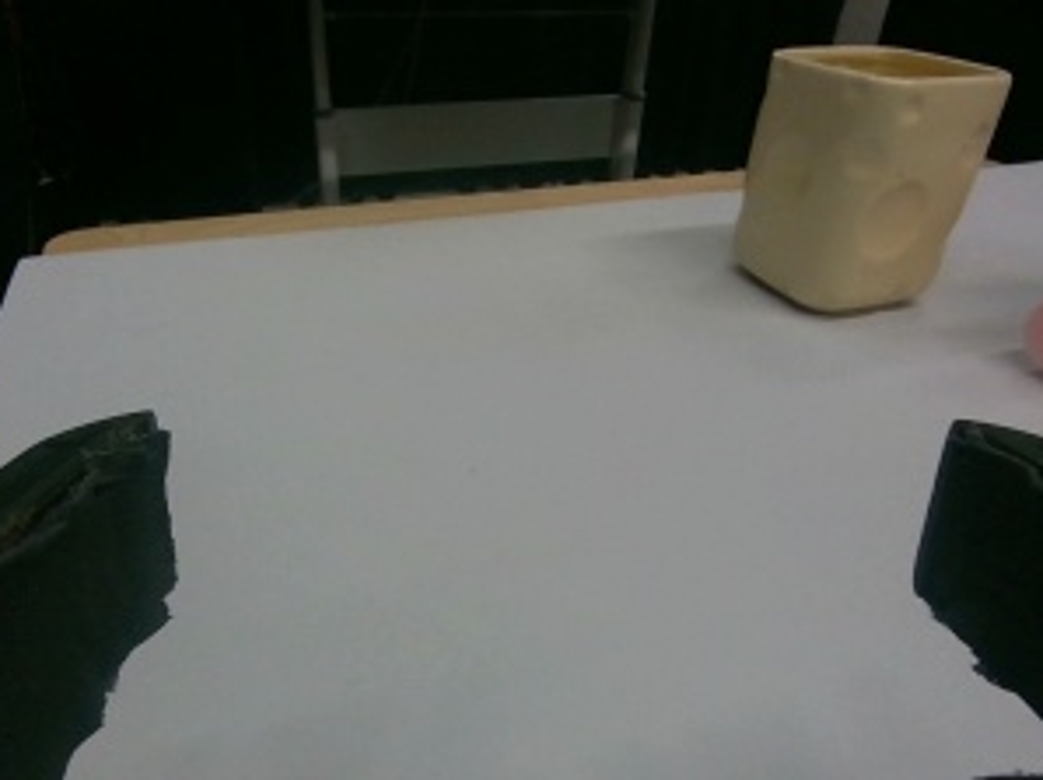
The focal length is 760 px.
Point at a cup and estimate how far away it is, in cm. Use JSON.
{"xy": [866, 169], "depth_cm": 33.0}
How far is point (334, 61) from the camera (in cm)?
167.3
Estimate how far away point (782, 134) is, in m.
0.36
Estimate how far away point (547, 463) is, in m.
0.27
